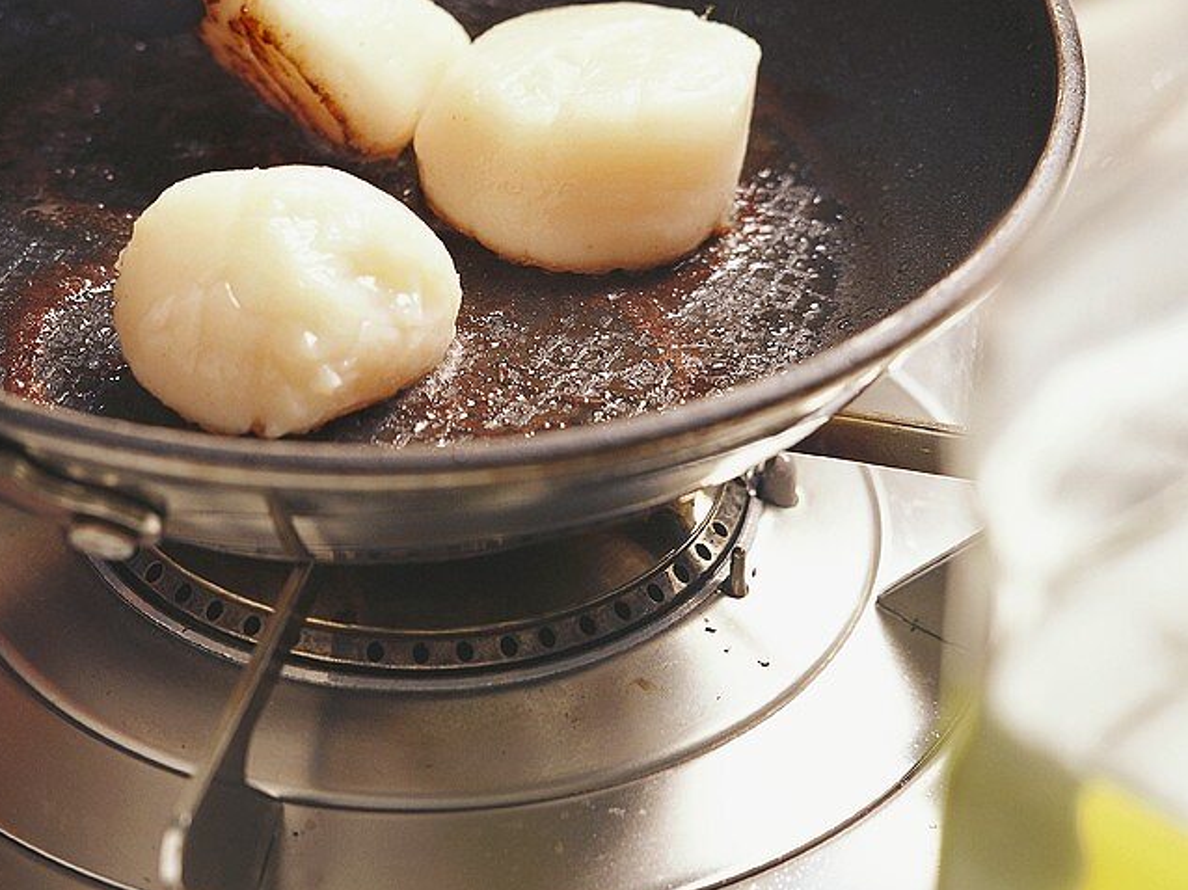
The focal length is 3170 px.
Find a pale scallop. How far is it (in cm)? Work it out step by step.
Location: (282, 298)
Opposite edges: (112, 308), (460, 291)
Span in pixels = sqrt((460 - 112)^2 + (308 - 291)^2) = 348 px
Real span: about 5.3 cm
Distance from the camera = focal length * real span / span in pixels = 3170 * 5.3 / 348 = 48.3 cm
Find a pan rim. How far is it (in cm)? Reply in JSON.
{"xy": [315, 453], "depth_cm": 41.9}
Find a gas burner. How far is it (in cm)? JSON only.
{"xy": [436, 730], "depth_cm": 47.5}
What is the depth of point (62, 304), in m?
0.524
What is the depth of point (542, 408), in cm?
50.2
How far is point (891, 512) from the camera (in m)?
0.508
